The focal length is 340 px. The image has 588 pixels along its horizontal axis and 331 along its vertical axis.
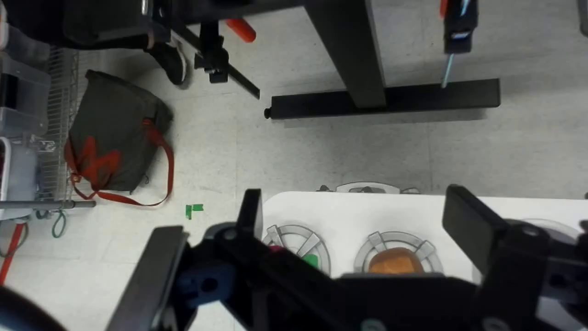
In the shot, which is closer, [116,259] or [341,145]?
[341,145]

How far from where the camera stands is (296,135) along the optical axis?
1110mm

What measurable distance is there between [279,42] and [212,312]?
941mm

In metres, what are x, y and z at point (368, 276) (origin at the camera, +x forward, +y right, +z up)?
(0.099, 0.022, -0.032)

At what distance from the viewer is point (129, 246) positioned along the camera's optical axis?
4.174ft

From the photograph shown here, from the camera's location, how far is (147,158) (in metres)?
1.22

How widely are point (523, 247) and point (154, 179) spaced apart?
1304 mm

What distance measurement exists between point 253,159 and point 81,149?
24.35 inches

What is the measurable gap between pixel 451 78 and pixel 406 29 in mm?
210

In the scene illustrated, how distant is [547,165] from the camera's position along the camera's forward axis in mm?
880

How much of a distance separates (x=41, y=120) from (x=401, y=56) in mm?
1301

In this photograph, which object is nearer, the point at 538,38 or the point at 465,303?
the point at 465,303

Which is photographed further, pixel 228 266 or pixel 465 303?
pixel 228 266

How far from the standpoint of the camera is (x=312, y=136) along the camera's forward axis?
1.09m

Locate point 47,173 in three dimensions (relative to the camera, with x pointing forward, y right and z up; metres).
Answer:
(1.287, -0.941, -0.025)

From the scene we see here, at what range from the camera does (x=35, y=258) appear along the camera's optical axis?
1426 millimetres

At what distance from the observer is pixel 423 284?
93mm

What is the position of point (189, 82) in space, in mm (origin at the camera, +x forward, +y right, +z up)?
(1268, -396, 316)

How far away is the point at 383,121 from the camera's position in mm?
1029

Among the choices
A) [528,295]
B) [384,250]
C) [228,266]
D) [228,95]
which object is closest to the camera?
[528,295]

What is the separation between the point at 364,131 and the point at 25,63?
1226mm

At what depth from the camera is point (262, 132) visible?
114.9cm

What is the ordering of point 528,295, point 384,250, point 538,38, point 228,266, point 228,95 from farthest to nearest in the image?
point 228,95
point 538,38
point 384,250
point 228,266
point 528,295
